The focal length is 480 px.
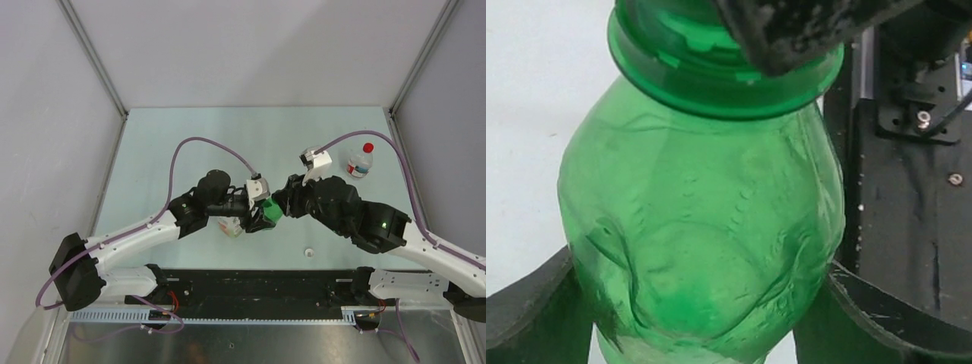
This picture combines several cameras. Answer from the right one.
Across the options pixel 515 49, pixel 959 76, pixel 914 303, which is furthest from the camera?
pixel 959 76

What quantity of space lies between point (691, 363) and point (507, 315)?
4.1cm

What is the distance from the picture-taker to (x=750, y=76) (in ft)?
0.23

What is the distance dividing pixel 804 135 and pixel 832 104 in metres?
0.34

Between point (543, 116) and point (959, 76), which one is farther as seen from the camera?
point (959, 76)

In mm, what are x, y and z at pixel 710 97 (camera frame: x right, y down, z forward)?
(-3, -12, 71)

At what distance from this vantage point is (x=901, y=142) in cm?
40.0

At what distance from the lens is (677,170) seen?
0.265ft

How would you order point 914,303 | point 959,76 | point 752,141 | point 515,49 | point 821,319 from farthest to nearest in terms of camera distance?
1. point 959,76
2. point 515,49
3. point 914,303
4. point 821,319
5. point 752,141

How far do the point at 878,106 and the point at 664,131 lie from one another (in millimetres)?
357

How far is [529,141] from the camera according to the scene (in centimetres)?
36.1

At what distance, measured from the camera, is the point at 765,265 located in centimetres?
8.9

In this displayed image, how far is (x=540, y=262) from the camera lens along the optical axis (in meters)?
0.33

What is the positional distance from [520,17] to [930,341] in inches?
16.67

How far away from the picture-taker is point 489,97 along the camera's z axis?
370 mm

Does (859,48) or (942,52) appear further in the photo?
(859,48)

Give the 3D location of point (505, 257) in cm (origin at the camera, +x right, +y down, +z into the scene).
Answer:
(-15.7, 5.3, 32.7)

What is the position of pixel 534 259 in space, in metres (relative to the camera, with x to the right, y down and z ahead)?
(-0.137, 0.054, 0.329)

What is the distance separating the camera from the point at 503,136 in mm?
359

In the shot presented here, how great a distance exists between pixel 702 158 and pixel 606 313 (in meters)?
0.04

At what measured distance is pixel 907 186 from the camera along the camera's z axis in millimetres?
385

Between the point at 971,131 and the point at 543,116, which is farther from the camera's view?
the point at 971,131
